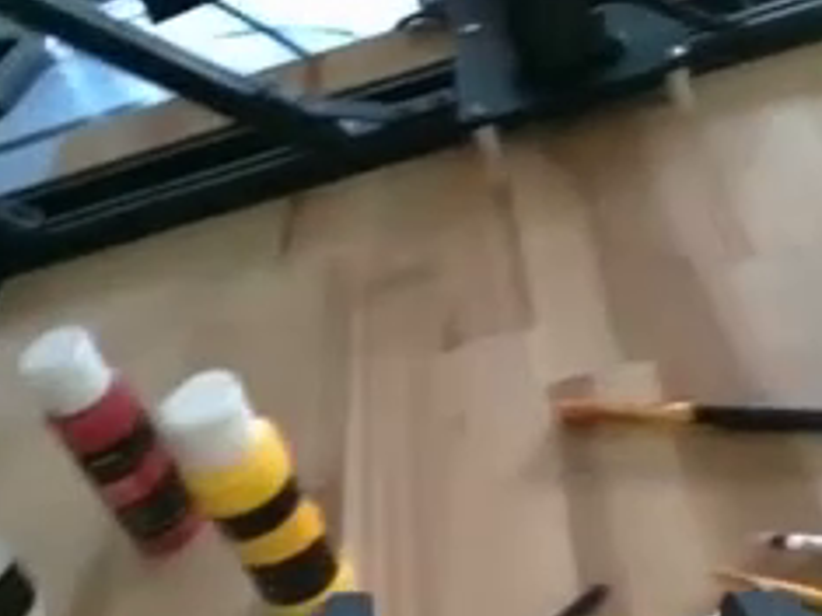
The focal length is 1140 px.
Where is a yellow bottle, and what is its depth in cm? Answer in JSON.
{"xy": [222, 439], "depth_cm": 36.1}
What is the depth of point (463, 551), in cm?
41.9
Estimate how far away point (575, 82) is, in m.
0.605
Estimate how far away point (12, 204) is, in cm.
68.3
